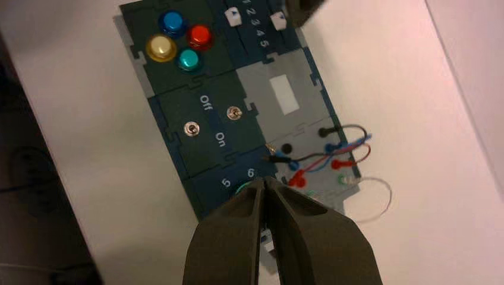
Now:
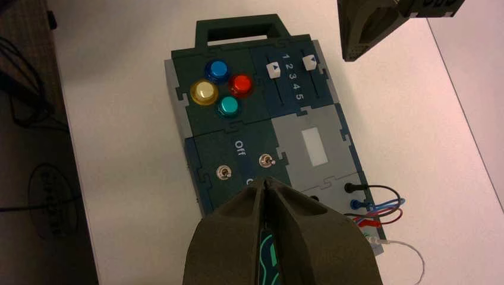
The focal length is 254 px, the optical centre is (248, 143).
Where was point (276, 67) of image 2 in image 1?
[235, 13]
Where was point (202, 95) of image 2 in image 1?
[160, 51]
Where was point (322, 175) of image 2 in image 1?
[294, 122]
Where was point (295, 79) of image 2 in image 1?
[258, 25]
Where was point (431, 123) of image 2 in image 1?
[409, 61]
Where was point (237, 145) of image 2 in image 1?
[202, 100]
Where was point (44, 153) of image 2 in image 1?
[21, 135]
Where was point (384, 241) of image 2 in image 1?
[358, 179]
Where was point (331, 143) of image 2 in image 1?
[301, 90]
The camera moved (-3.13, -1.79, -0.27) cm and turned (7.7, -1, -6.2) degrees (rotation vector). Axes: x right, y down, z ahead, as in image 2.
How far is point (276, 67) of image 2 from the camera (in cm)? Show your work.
In image 1: (235, 13)
Lens distortion: small
With the camera's turn undone = (235, 13) rotated by (-7.7, 1, 6.2) degrees = (252, 53)
Disparity in x = 252 - 276 = -24 px
Pixels from centre = 252 - 248 = 4 px
Depth = (focal length * move right - pixels from centre * move ahead) / disparity = (254 * (-3.13) - 4 * (-0.27)) / (-24) = (-795.02 - (-1.08)) / (-24) = -793.94 / (-24) = 33.1 cm
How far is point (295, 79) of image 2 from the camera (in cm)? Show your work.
In image 1: (258, 25)
Lens distortion: small
With the camera's turn undone = (258, 25) rotated by (-7.7, 1, 6.2) degrees = (272, 66)
Disparity in x = 272 - 295 = -23 px
Pixels from centre = 272 - 248 = 24 px
Depth = (focal length * move right - pixels from centre * move ahead) / disparity = (254 * (-3.13) - 24 * (-0.27)) / (-23) = (-795.02 - (-6.48)) / (-23) = -788.54 / (-23) = 34.3 cm
